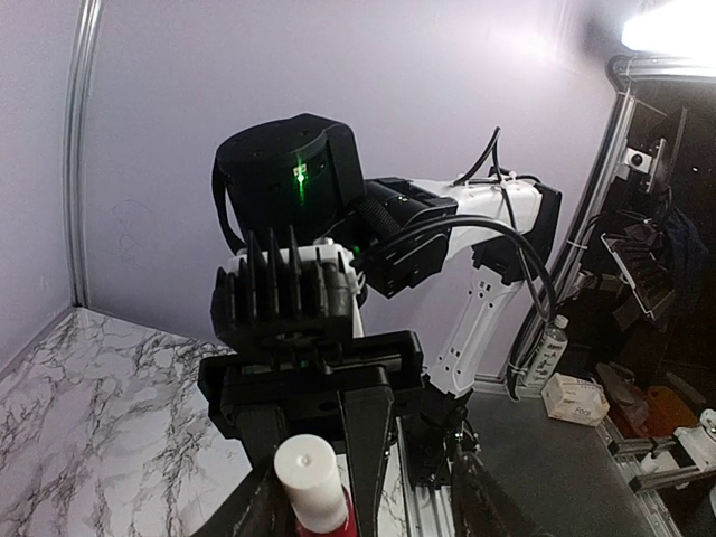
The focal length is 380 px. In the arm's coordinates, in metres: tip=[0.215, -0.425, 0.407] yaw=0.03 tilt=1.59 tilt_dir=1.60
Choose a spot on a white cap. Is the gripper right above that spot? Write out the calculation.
White cap: pixel (304, 461)
Spot straight below the gripper: (351, 511)
Offset right in the picture ≈ -0.018 m
Offset up in the picture ≈ -0.006 m (measured parallel to the ground, though from here the point appears above the landing spot)
Picture right, in the arm's axes = (cos(yaw), sin(yaw)) = (cos(0.03), sin(0.03)) = (1.000, 0.030)
Picture up, in the arm's axes = (-sin(yaw), cos(yaw)) = (-0.030, 1.000)
Move = offset right × picture right + offset up × picture up = -0.018 × (1.000, 0.030) + (-0.006) × (-0.030, 1.000) = (-0.018, -0.007) m
New position = tip + move = (0.215, -0.425) + (-0.018, -0.007) = (0.197, -0.432) m
Distance to move = √((-0.018)² + (-0.007)²) = 0.019 m
Lined up (within 0.02 m)? 0.019 < 0.02, so yes
